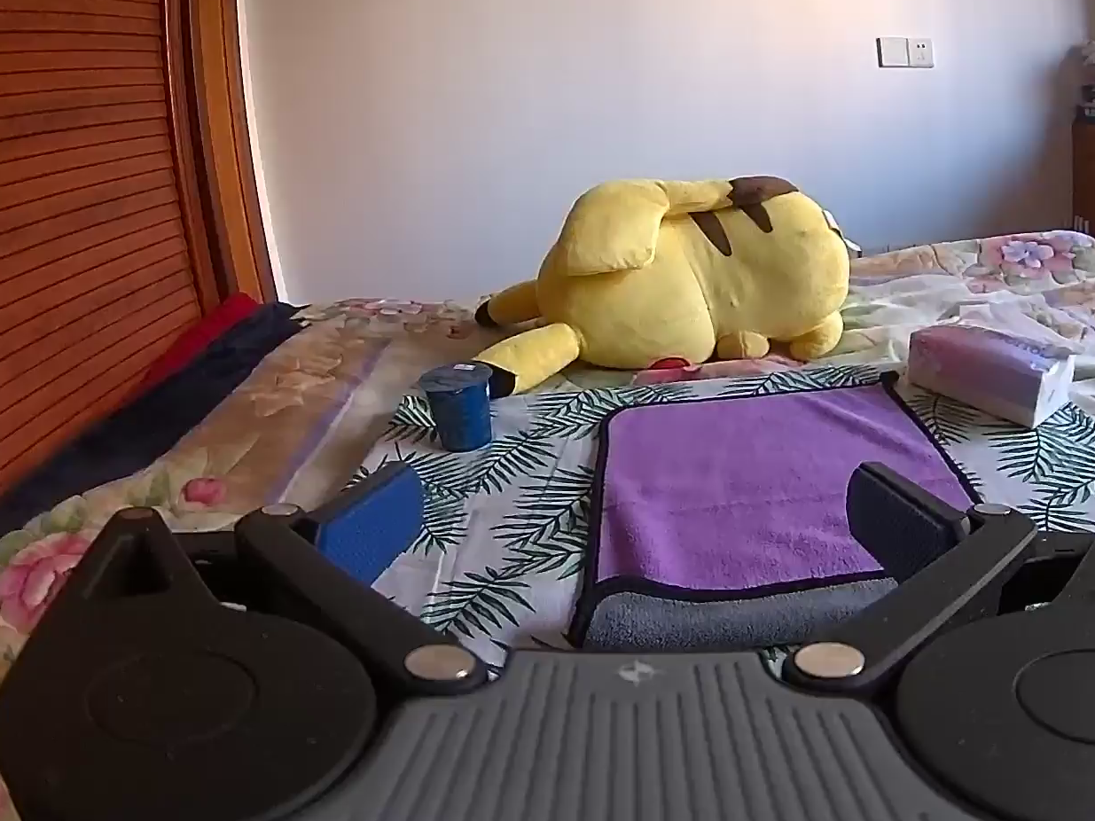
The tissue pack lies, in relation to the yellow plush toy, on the right side of it in the image.
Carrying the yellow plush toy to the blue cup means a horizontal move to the left in the frame.
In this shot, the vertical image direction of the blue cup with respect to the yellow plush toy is down.
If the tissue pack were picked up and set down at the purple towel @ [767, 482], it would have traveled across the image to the left.
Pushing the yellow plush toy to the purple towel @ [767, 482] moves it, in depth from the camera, closer
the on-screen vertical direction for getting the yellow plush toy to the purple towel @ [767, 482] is down
